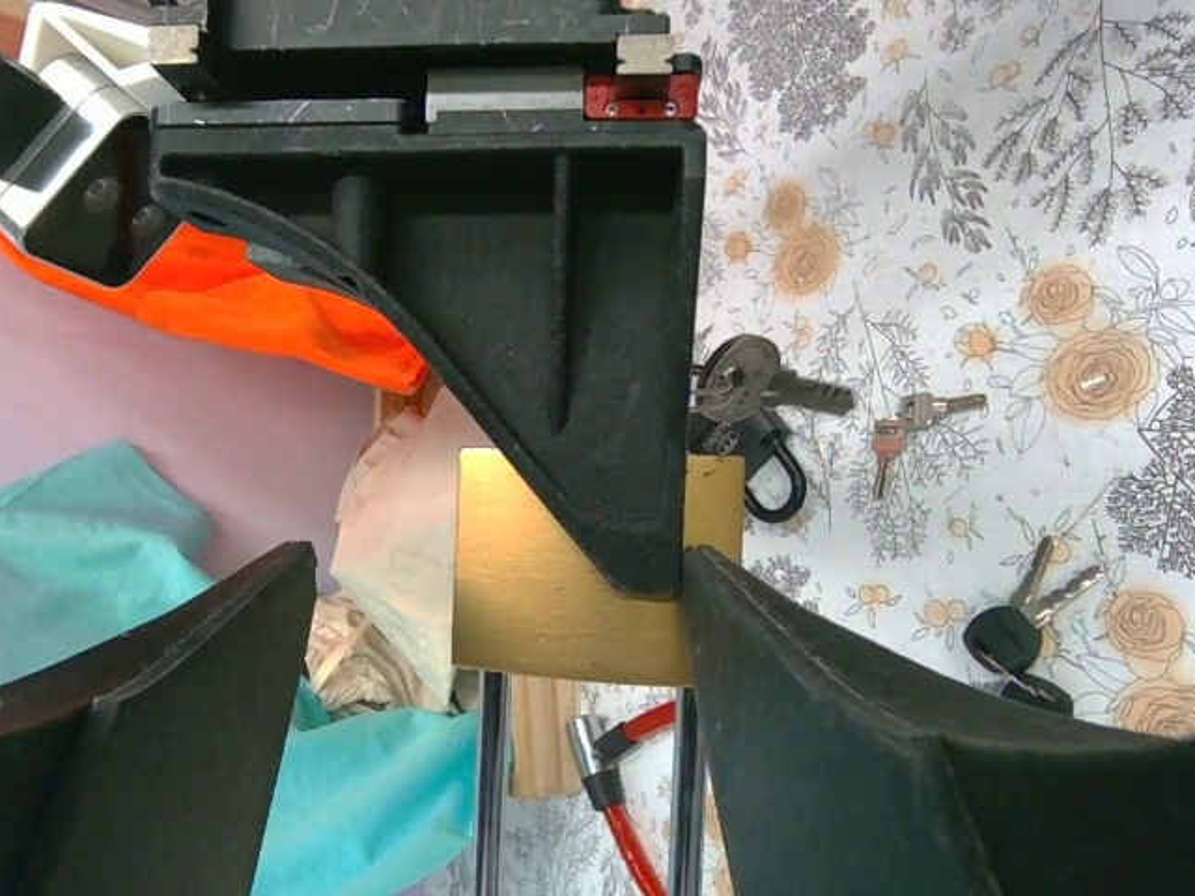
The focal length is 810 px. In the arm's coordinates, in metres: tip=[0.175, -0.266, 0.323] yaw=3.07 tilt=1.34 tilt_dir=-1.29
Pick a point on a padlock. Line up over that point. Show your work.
Padlock: at (538, 588)
Where the gripper would land: (1135, 626)
Error right in the image ≈ -0.004 m
Error up in the image ≈ -0.005 m (measured parallel to the ground, though from here the point appears above the landing spot)
Image right, in the arm's axes = (cos(yaw), sin(yaw)) = (cos(3.07), sin(3.07)) = (-0.997, 0.072)
Image up, in the arm's axes = (-sin(yaw), cos(yaw)) = (-0.072, -0.997)
Move = error right × image right + error up × image up = -0.004 × (-0.997, 0.072) + (-0.005) × (-0.072, -0.997) = (0.004, 0.005) m
Goal = tip + move = (0.175, -0.266) + (0.004, 0.005) = (0.179, -0.261) m
Length of the move = √(0.004² + 0.005²) = 0.006 m
Lined up already (within 0.02 m)? 0.006 < 0.02, so yes
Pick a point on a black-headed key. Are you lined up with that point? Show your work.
Black-headed key: at (1012, 633)
Where the gripper would land: (1135, 626)
Error right in the image ≈ -0.041 m
Error up in the image ≈ -0.002 m
Image right, in the arm's axes = (cos(yaw), sin(yaw)) = (cos(3.07), sin(3.07)) = (-0.997, 0.072)
Image up, in the arm's axes = (-sin(yaw), cos(yaw)) = (-0.072, -0.997)
Move = error right × image right + error up × image up = -0.041 × (-0.997, 0.072) + (-0.002) × (-0.072, -0.997) = (0.041, -0.001) m
Goal = tip + move = (0.175, -0.266) + (0.041, -0.001) = (0.216, -0.267) m
Length of the move = √(0.041² + (-0.001)²) = 0.041 m
Lined up (within 0.02 m)? 0.041 ≥ 0.02, so no
